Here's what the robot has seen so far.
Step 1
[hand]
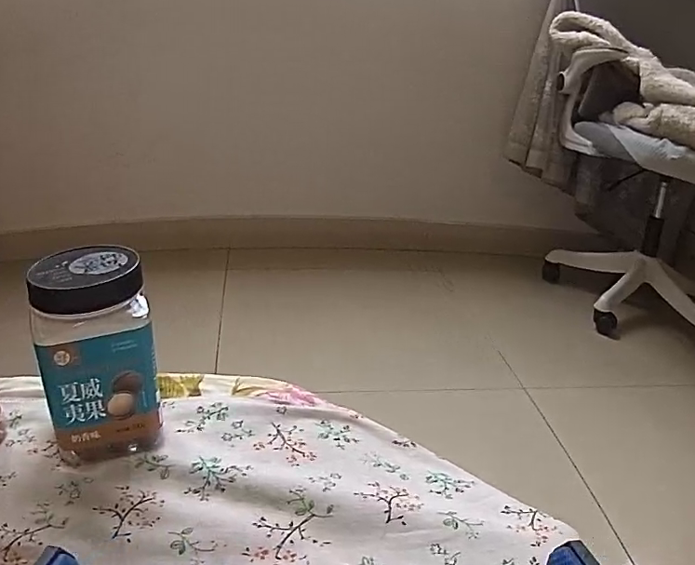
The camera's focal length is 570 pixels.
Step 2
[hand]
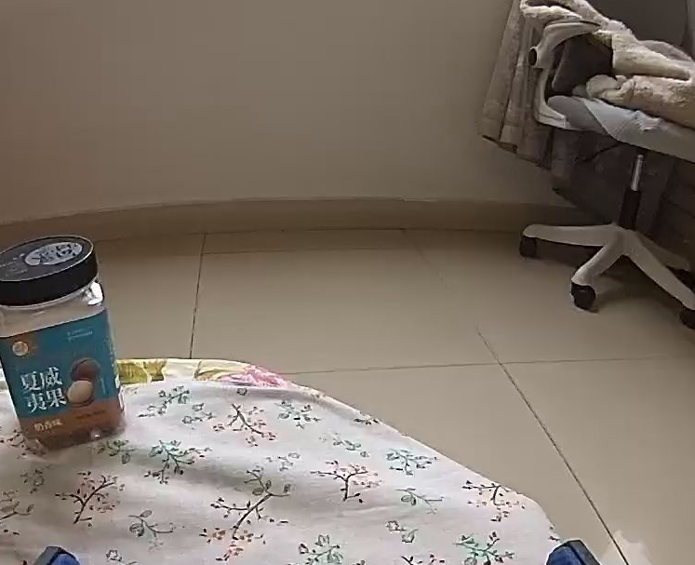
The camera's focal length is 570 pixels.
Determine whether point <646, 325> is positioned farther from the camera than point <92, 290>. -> Yes.
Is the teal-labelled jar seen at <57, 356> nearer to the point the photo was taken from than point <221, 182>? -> Yes.
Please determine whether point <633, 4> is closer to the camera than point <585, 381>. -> No.
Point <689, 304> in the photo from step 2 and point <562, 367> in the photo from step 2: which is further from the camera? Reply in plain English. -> Point <689, 304> in the photo from step 2.
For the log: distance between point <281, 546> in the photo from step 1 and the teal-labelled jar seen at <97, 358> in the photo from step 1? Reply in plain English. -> About 194mm apart.
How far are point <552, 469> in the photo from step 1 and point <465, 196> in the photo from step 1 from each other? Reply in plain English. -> Looks like 1024mm.
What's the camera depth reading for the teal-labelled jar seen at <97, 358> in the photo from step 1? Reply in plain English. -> About 395mm.
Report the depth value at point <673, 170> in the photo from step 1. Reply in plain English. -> Roughly 1122mm.
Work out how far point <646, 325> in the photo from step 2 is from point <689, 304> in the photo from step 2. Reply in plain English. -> Around 153mm, point to point.
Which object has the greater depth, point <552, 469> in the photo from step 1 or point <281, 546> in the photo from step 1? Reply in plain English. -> Point <552, 469> in the photo from step 1 is further.
